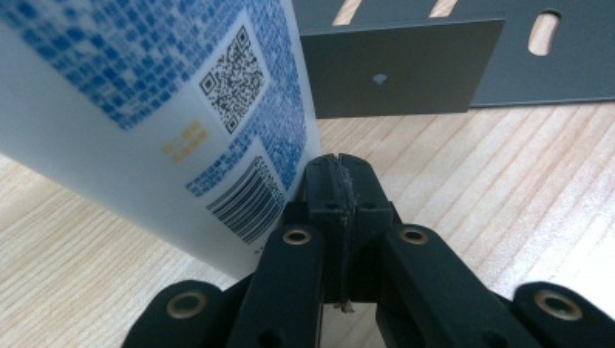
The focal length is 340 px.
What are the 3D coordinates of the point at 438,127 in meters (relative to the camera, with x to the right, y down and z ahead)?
(0.048, -0.017, 0.123)

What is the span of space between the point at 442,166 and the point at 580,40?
0.07 metres

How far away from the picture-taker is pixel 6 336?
0.11 m

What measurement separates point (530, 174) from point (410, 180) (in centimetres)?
3.8

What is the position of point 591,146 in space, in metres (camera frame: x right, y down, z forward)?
(0.094, -0.009, 0.111)

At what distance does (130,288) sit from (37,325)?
34 millimetres

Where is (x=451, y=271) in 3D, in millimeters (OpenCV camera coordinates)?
(27, 18, 62)

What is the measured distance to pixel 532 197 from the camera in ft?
0.35

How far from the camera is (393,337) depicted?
71 mm

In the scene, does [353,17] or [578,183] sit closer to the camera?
[578,183]

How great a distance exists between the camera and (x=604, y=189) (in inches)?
4.09

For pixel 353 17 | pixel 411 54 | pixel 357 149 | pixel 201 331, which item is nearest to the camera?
pixel 201 331

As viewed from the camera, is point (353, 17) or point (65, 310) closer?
point (65, 310)

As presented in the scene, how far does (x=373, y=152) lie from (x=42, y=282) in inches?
5.11

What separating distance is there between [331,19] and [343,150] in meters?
0.07

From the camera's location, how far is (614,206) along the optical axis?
101mm

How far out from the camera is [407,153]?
0.12 metres

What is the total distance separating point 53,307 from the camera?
11.6 cm

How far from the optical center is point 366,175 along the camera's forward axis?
0.09 m

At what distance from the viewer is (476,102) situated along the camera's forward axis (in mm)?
123

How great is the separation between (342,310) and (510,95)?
0.10 metres

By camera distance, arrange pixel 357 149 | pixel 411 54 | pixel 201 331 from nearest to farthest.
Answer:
pixel 201 331, pixel 411 54, pixel 357 149

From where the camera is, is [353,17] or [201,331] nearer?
[201,331]
